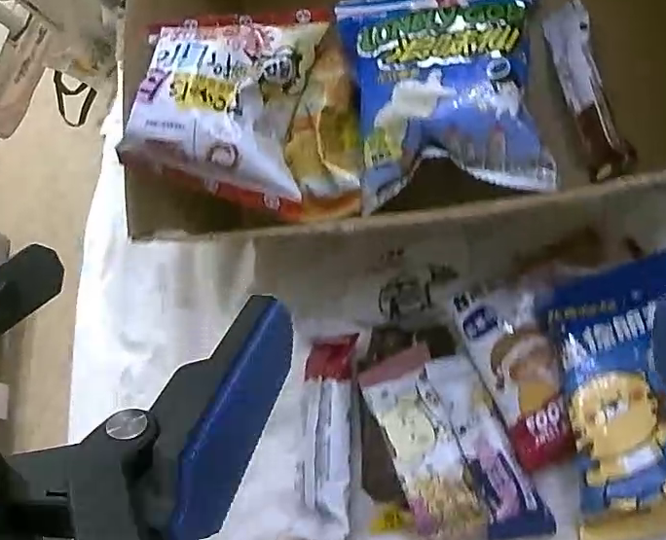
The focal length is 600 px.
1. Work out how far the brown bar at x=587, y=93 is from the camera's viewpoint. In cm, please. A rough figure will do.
25 cm.
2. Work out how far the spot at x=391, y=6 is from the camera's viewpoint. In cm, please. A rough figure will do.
28 cm.
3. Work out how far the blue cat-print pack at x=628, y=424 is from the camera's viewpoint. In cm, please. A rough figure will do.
20 cm.
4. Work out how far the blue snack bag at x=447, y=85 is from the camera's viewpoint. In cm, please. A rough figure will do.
25 cm.
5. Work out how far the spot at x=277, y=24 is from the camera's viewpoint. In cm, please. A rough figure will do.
29 cm.
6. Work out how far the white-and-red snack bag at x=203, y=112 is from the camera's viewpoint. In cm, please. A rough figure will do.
26 cm.
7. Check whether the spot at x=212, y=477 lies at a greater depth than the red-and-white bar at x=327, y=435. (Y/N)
N.
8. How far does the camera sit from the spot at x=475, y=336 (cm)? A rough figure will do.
26 cm.
